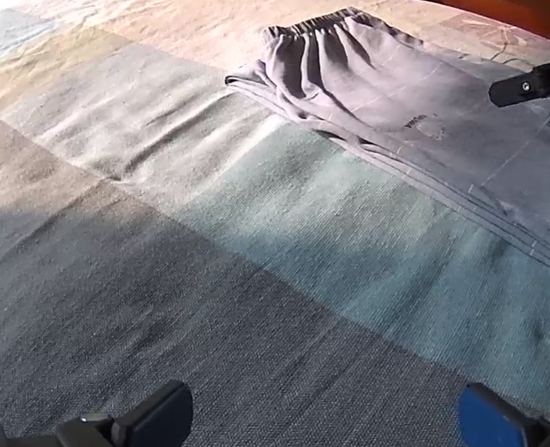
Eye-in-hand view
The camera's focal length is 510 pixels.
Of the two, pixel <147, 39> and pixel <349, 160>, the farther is pixel <147, 39>.
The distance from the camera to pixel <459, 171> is 31.2 centimetres.
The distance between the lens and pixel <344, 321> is 25.4 centimetres.
